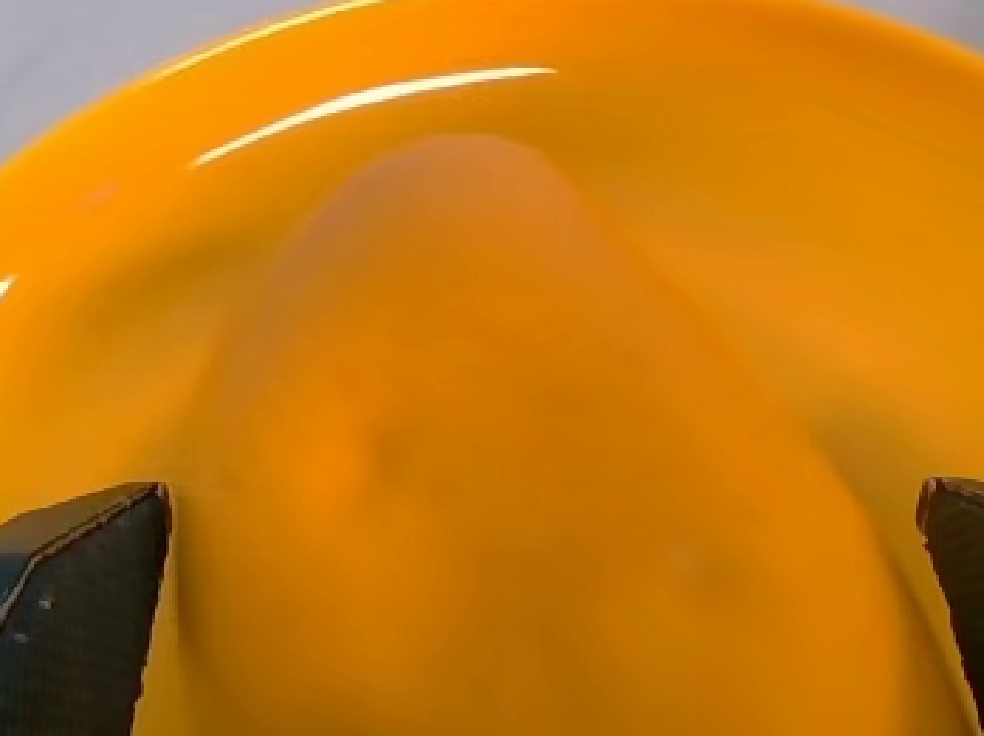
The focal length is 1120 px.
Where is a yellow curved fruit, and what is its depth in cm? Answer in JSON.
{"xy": [576, 720], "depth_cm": 7.3}
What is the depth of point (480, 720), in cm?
7.5
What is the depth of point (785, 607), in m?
0.075
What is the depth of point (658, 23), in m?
0.146
